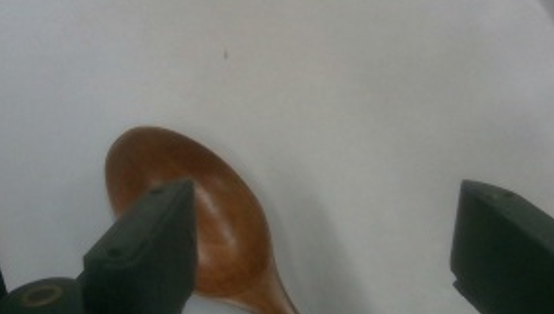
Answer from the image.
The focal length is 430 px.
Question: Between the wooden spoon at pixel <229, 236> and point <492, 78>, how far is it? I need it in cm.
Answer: about 12.6 cm

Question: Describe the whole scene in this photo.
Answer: A brown wooden spoon lies on a plain, pale surface, with its handle running out of the bottom of the view. Dark gripper fingers show at the lower left and lower right, and the left one partly covers the spoon. The surface between the fingers is mostly empty.

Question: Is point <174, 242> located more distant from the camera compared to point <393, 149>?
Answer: no

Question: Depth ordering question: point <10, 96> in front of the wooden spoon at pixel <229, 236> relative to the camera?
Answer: no

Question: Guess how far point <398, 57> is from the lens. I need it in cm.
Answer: about 17.6 cm

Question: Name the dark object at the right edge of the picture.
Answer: A gripper finger

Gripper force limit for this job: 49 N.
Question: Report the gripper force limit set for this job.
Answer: 49 N

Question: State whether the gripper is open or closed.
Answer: The gripper is open, with its two fingers spread apart.

